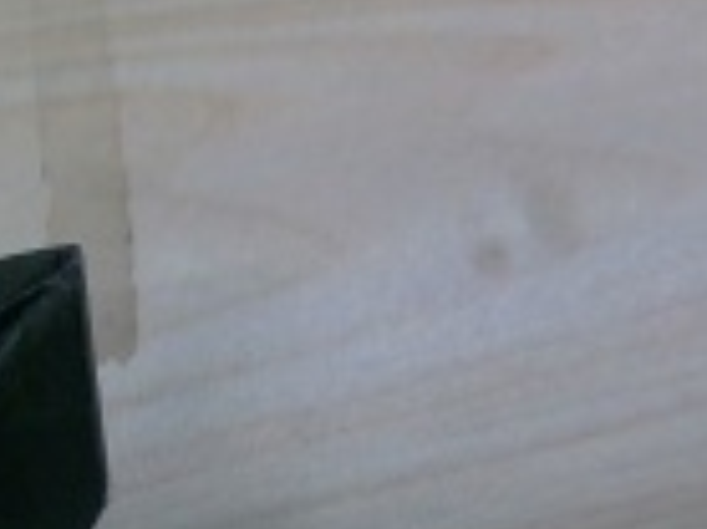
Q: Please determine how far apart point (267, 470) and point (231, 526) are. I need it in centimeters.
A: 0.7
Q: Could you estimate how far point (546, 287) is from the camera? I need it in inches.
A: 4.9
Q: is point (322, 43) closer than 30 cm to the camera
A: yes
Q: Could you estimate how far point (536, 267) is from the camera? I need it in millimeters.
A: 126
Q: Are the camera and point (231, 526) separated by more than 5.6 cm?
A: yes
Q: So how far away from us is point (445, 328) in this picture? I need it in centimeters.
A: 12.4
